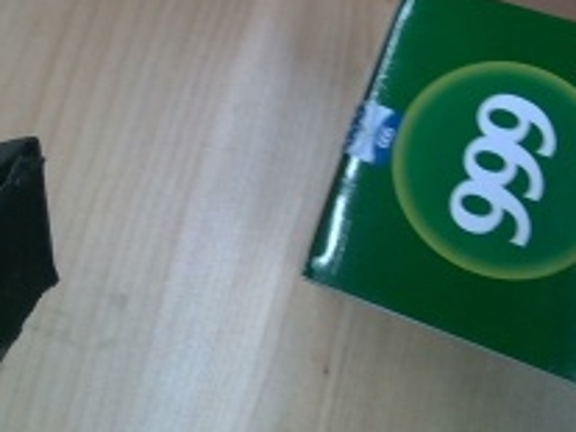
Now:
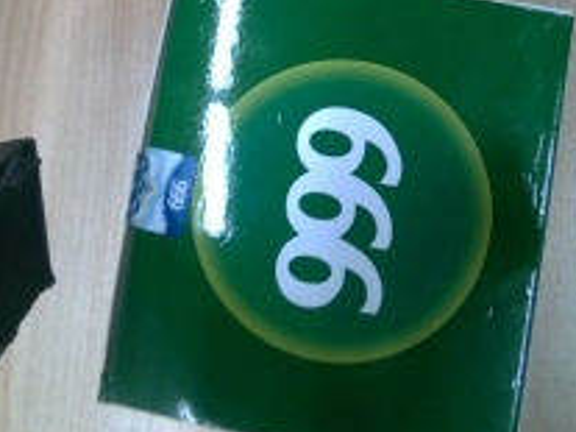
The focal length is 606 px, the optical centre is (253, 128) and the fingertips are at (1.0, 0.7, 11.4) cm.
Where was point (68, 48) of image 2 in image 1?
[258, 51]
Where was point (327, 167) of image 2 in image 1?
[498, 135]
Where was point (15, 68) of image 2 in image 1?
[213, 60]
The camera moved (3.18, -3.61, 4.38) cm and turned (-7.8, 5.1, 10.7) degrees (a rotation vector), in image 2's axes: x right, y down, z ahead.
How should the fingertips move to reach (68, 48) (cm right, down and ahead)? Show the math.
In image 1: (258, 51)
Lens distortion: small
Without the rotation = (258, 51) rotated by (7.8, -5.1, -10.7) degrees = (181, -29)
Parallax in x = 181 - 68 = 113 px
Pixels from centre = 181 - 253 = -72 px
Depth = (focal length * move right - pixels from centre * move ahead) / parallax = (606 * 3.18 - (-72) * 4.38) / 113 = (1927.08 - (-315.36)) / 113 = 2242.44 / 113 = 19.8 cm
Right of the camera = (x - centre x) * depth / focal length = (68 - 253) * 19.8 / 606 = -6.0 cm
Down from the camera = (y - centre y) * depth / focal length = (48 - 128) * 19.8 / 606 = -2.6 cm
Offset = (right, down, depth) - fingertips = (-6.0, -2.6, 19.8) - (1.0, 0.7, 11.4) = (-7.0, -3.3, 8.4) cm
Would the fingertips close on that exact spot? no
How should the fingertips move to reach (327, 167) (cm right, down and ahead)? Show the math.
In image 1: (498, 135)
Lens distortion: small
Without the rotation = (498, 135) rotated by (7.8, -5.1, -10.7) degrees = (430, 14)
Parallax in y = 14 - 167 = -153 px
Pixels from centre = 14 - 128 = -114 px
Depth = (focal length * move down - pixels from centre * move ahead) / parallax = (606 * (-3.61) - (-114) * 4.38) / (-153) = (-2187.66 - (-499.32)) / (-153) = -1688.34 / (-153) = 11.0 cm
Right of the camera = (x - centre x) * depth / focal length = (327 - 253) * 11.0 / 606 = 1.3 cm
Down from the camera = (y - centre y) * depth / focal length = (167 - 128) * 11.0 / 606 = 0.7 cm
Offset = (right, down, depth) - fingertips = (1.3, 0.7, 11.0) - (1.0, 0.7, 11.4) = (0.3, 0.0, -0.4) cm
Would the fingertips close on that exact spot? yes
